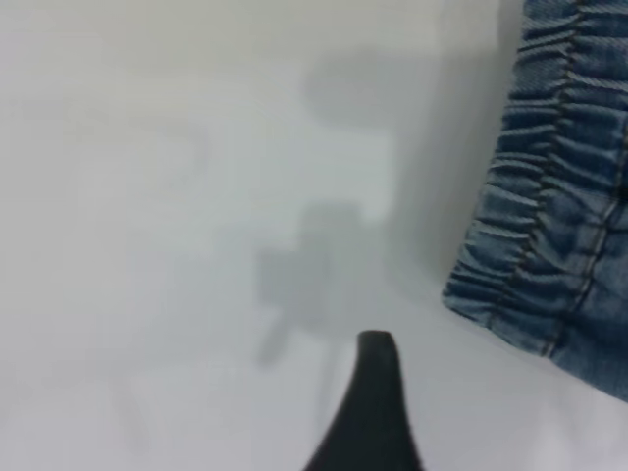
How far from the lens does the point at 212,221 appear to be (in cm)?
24.9

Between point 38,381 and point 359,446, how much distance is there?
0.225 m

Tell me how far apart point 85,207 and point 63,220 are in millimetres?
12

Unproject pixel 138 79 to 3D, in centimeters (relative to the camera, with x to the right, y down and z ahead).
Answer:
(-7.4, -6.7, 24.8)

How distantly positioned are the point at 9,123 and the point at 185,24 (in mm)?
87

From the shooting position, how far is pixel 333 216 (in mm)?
243

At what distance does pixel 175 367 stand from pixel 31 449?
0.256 feet

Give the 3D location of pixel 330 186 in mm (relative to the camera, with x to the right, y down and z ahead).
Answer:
(4, -23, 241)

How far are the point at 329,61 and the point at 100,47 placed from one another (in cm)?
9.5

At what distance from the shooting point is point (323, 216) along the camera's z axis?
0.243 m

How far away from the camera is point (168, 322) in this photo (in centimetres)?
25.6

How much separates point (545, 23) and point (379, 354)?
157 millimetres

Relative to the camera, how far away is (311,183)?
24.2 centimetres

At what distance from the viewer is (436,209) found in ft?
0.779

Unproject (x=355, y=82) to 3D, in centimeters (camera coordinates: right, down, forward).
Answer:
(1.4, -6.3, 23.6)

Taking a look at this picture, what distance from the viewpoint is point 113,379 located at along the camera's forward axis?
261 millimetres

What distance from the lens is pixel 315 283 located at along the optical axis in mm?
246

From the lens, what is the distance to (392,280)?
24.2 cm
